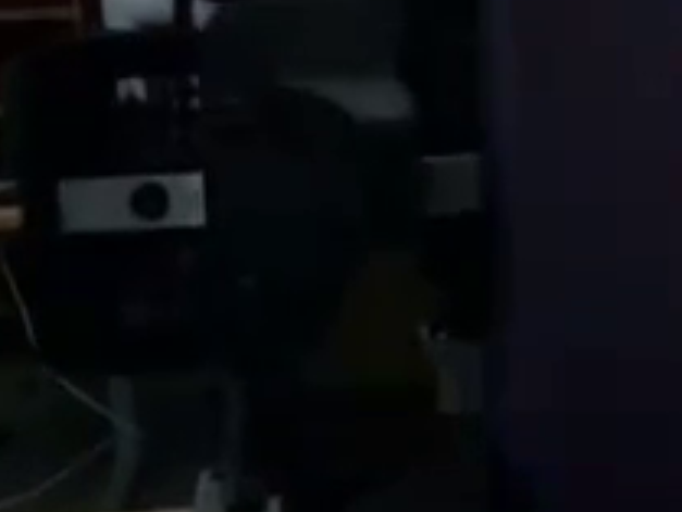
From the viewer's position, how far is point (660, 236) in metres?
0.096

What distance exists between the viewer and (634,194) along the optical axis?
3.86 inches

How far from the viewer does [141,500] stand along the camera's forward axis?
2617 mm

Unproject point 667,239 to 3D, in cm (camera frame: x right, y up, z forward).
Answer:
(3.1, 0.2, 9.6)

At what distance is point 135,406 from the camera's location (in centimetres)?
303.8

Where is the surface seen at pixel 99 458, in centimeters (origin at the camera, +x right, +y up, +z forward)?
(-62.1, -53.5, 291.9)

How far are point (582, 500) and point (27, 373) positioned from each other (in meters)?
3.756

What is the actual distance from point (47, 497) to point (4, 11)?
172.5cm

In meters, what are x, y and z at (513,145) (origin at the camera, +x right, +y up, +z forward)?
(0.017, 0.011, 0.101)

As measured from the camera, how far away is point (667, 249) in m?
0.096

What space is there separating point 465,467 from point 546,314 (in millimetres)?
18

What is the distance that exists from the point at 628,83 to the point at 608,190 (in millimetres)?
11

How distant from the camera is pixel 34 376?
3636mm

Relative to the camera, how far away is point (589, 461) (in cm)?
9.3

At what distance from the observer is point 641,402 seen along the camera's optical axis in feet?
0.306

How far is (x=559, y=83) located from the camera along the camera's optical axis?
0.101 m
